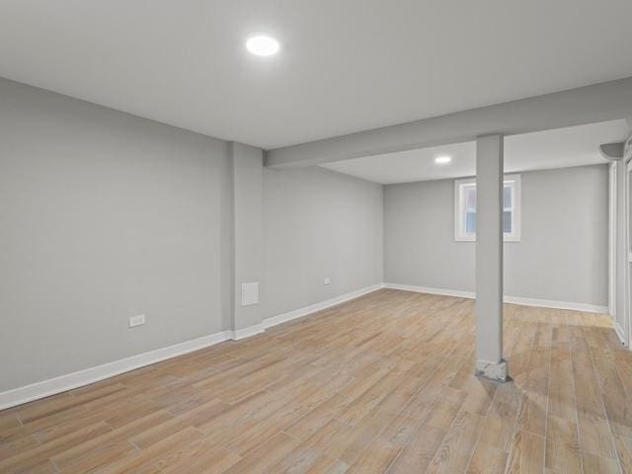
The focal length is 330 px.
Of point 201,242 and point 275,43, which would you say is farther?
point 201,242

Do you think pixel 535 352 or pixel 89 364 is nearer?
pixel 89 364

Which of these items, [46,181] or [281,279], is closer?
[46,181]

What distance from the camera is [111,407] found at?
2.56 meters

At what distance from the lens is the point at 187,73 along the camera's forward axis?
93.7 inches

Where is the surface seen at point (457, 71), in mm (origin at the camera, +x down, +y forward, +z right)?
(-1175, 2348, 1007)

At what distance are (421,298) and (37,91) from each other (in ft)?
20.8

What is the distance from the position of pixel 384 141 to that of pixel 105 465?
3501 mm

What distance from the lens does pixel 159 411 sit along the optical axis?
251 cm

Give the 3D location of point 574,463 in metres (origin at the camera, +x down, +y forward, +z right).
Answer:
(1.32, 1.93, 1.51)

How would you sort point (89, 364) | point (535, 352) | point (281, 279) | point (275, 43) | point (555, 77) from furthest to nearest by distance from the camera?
point (281, 279) > point (535, 352) > point (89, 364) > point (555, 77) > point (275, 43)

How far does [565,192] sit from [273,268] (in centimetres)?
512

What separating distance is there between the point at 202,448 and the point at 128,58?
2559mm

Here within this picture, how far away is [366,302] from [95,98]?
5.13 m

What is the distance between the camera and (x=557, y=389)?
283 centimetres

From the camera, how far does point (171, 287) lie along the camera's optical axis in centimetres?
359

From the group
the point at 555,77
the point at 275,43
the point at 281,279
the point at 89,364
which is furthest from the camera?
the point at 281,279

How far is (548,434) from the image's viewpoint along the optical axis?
7.25 feet

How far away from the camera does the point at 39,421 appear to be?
2367mm

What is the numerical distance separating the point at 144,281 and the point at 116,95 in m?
1.74

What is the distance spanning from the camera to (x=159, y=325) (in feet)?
11.4

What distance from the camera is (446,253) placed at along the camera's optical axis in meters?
6.95

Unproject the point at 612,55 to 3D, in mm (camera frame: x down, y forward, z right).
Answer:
(-1161, 2117, 1901)
